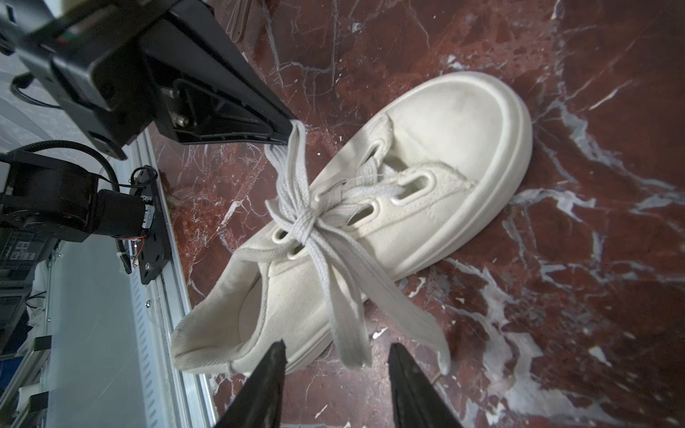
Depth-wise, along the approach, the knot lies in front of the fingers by 1.8 inches.
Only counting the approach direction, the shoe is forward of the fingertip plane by 2.3 inches.
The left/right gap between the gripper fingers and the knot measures 0.5 inches to the left.
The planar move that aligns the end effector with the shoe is 1.9 inches to the right and 1.9 inches up.
